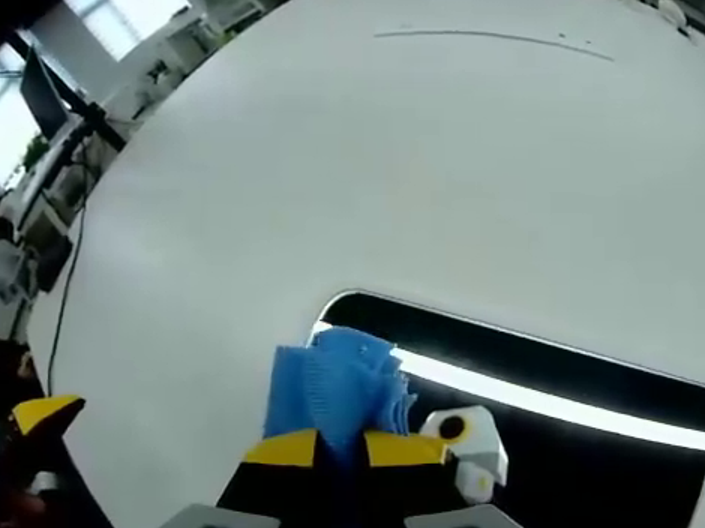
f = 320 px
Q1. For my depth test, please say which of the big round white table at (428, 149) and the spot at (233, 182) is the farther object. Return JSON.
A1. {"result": "spot at (233, 182)"}

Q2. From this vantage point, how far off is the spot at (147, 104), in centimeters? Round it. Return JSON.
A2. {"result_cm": 358}

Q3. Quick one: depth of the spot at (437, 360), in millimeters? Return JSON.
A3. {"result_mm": 130}

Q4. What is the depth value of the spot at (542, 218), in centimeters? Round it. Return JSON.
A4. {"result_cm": 15}

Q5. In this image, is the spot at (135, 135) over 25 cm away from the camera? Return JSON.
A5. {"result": true}

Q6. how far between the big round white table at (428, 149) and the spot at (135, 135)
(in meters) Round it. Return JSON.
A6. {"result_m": 0.59}

